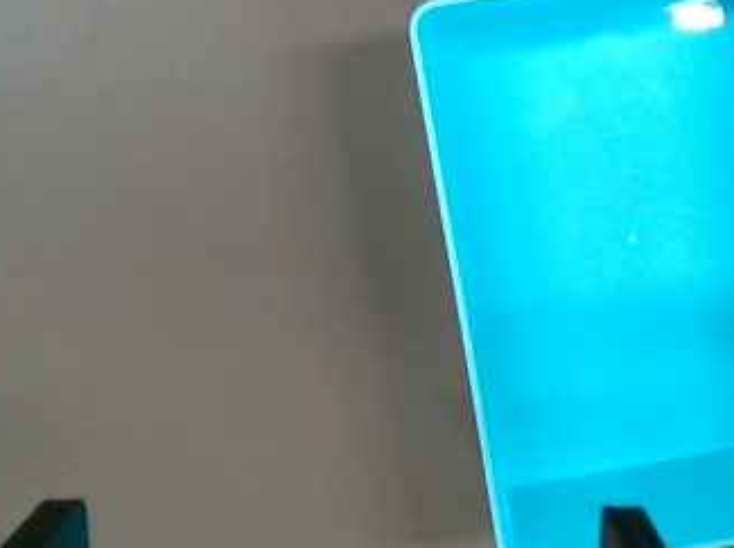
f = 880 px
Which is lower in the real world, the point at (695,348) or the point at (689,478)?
point at (695,348)

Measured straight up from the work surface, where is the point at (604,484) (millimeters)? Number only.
18

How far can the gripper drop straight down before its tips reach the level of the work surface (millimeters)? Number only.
394

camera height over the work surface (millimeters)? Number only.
551

